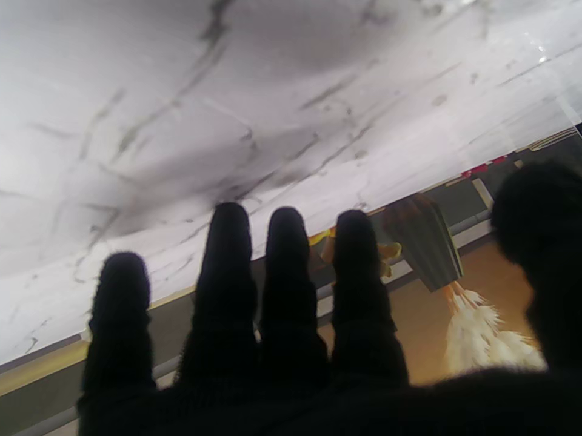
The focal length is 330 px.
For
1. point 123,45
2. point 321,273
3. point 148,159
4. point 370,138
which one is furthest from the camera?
point 321,273

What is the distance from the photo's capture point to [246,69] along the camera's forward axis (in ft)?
0.236

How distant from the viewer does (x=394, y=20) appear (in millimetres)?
77

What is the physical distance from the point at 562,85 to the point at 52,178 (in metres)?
0.260

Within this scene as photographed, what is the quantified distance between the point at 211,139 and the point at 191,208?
0.160 ft

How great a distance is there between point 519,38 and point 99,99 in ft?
0.430

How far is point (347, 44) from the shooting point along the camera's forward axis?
0.078m

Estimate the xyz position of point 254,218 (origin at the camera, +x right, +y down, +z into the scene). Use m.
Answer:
(-0.020, 0.000, 0.188)

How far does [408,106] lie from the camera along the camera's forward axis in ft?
0.421

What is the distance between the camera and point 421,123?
6.08 inches

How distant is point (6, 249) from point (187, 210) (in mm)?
57

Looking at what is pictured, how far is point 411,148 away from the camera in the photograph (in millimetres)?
190

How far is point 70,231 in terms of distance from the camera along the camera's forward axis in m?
0.110

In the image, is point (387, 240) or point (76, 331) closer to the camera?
point (76, 331)

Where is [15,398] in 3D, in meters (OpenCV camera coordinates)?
(-0.393, 0.258, 0.474)

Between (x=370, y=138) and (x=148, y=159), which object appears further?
(x=370, y=138)

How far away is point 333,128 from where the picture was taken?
0.392 feet

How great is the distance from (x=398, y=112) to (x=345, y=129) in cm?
2.4

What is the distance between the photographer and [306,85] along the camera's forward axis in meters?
0.086

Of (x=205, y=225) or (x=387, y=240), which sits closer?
(x=205, y=225)

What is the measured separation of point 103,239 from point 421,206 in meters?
0.632

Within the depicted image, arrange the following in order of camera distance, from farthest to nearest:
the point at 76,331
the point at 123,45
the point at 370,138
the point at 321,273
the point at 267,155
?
the point at 321,273, the point at 76,331, the point at 370,138, the point at 267,155, the point at 123,45

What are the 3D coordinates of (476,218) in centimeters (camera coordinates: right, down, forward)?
(39.6, 0.2, 69.5)
